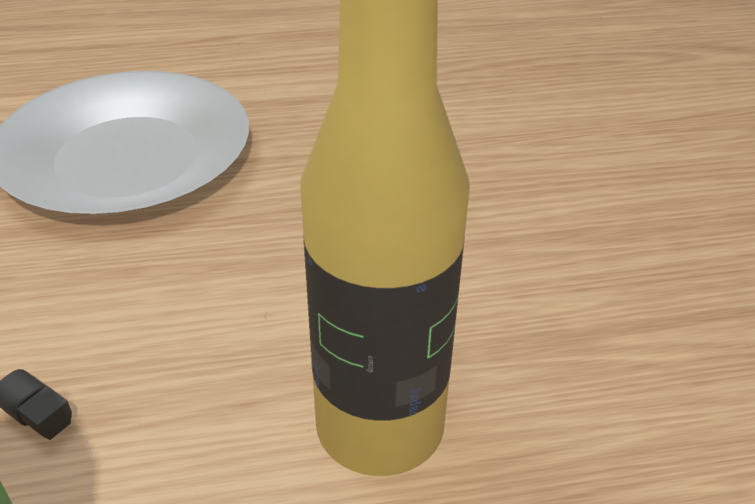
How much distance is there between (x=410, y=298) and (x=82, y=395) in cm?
19.1

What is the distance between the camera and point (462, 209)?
27.9cm

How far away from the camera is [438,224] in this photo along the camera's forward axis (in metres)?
0.271

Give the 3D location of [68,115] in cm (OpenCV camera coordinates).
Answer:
(-21.0, -9.3, 55.5)

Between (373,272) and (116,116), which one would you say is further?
(116,116)

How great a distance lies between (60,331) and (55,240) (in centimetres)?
7.5

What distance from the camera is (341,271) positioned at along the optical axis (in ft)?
0.928

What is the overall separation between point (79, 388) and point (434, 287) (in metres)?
0.201

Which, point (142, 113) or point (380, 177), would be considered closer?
point (380, 177)

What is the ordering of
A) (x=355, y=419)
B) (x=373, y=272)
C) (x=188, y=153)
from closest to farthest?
(x=373, y=272) → (x=355, y=419) → (x=188, y=153)

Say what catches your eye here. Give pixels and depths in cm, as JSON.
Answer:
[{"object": "plate", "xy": [120, 142], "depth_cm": 54.3}]

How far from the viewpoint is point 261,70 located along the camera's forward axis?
62.4cm

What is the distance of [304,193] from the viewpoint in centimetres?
28.1

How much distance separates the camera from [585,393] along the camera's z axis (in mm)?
395

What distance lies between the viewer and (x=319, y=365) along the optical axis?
331mm

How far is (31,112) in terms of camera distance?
0.544 meters

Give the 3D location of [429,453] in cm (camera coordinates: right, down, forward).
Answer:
(2.3, 9.0, 36.4)

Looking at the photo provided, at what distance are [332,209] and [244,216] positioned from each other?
0.760ft
